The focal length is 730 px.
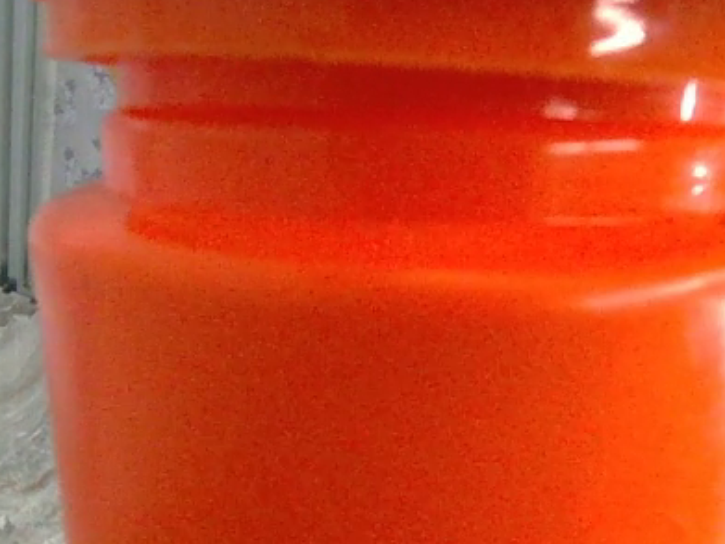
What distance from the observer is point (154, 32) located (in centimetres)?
4.8

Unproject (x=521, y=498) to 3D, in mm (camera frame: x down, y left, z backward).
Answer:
(14, -10, -45)

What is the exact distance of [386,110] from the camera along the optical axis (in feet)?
0.150

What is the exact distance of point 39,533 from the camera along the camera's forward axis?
472mm

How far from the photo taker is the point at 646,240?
0.047m

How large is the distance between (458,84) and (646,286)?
0.055 feet

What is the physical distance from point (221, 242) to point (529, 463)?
2.4 cm

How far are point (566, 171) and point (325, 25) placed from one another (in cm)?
1.7

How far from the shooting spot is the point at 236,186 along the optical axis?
0.048 metres

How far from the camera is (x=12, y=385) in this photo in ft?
1.921

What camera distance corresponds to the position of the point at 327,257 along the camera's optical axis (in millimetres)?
44

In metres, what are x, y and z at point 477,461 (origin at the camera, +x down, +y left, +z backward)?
(0.012, -0.007, -0.044)

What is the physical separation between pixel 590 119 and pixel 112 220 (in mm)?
32

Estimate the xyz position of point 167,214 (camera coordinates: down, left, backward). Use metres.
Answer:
(-0.004, 0.013, -0.050)

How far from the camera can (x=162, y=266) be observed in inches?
1.80

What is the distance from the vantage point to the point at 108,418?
0.162 ft
